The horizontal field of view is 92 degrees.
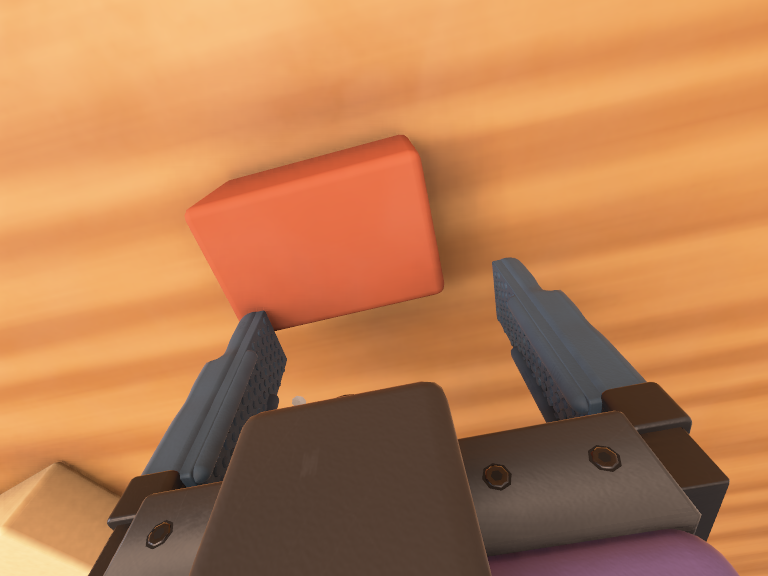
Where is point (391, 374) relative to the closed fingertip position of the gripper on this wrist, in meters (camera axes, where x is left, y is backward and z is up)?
(-0.005, -0.083, -0.046)

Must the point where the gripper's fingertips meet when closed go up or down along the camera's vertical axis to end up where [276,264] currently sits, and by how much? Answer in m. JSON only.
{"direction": "up", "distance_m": 0.020}

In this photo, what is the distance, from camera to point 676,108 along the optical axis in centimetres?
16.9

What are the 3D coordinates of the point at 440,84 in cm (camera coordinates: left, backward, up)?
(-2.5, -16.1, 8.9)

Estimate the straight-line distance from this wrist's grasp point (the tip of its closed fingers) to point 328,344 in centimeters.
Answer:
8.1

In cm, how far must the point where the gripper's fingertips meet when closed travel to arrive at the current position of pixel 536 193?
10.1

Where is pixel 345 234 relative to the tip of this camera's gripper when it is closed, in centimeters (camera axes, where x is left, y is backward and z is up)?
(1.4, 1.8, 3.1)

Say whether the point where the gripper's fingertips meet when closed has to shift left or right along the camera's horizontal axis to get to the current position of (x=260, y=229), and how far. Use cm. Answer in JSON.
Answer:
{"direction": "left", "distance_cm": 4.6}

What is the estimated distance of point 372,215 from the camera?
0.448 feet

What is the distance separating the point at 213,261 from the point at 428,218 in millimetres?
85

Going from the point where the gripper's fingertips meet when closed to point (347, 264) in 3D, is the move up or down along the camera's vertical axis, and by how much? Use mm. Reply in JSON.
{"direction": "up", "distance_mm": 20}

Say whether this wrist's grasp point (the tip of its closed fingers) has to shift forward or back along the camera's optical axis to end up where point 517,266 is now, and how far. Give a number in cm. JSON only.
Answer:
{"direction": "back", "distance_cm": 2.0}

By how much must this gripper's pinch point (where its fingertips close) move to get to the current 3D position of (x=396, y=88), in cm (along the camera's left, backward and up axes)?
(-0.6, -0.3, 9.8)

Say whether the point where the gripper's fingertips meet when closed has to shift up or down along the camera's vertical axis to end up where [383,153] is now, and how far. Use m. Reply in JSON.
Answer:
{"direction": "up", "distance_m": 0.060}

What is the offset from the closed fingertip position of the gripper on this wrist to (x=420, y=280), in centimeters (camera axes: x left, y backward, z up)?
(-1.5, 0.7, 1.4)

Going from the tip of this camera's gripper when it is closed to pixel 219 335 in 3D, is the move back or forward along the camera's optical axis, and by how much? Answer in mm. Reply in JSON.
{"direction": "forward", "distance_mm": 63}

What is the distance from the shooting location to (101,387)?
23.7 centimetres

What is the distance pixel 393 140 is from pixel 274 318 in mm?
90

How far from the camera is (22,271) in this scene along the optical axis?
0.644 ft

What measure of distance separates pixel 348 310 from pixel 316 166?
6.0 centimetres
